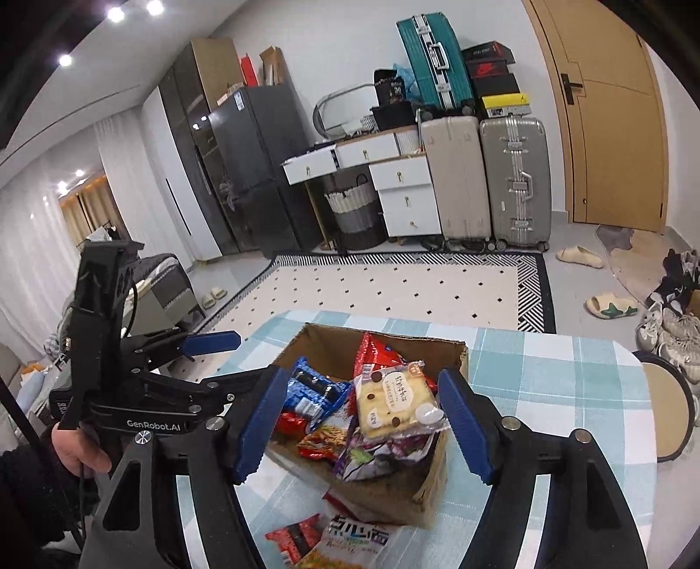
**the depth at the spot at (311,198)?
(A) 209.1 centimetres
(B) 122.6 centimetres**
A

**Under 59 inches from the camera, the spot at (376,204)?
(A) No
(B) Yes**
A

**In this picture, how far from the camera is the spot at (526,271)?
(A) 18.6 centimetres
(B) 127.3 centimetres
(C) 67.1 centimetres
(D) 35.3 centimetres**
B

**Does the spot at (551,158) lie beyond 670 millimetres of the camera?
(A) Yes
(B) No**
A

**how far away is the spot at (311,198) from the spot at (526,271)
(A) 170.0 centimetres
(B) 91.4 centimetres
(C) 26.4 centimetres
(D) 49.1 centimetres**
A

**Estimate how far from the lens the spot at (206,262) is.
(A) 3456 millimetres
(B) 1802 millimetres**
A

